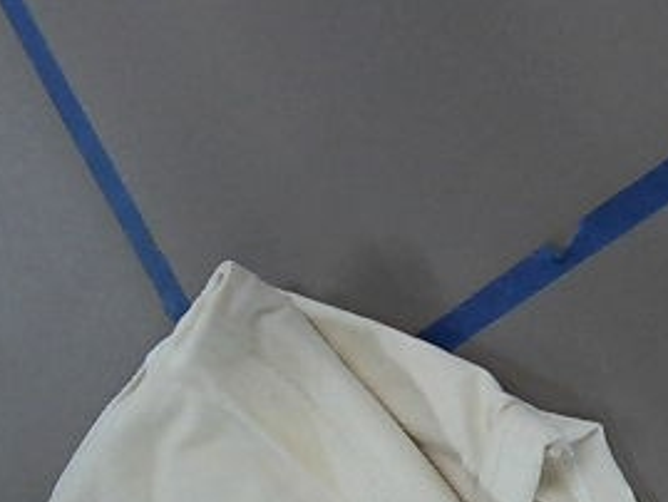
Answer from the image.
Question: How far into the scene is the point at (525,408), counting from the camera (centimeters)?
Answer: About 31.3 cm from the camera.

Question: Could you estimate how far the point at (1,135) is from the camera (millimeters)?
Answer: It's roughly 437 mm from the lens.

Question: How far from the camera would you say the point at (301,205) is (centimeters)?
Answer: The depth is 36.0 cm.

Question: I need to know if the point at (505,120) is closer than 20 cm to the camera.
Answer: No

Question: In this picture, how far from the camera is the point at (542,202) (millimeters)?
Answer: Somewhere near 312 mm.

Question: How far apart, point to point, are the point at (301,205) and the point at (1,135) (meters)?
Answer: 0.137 m

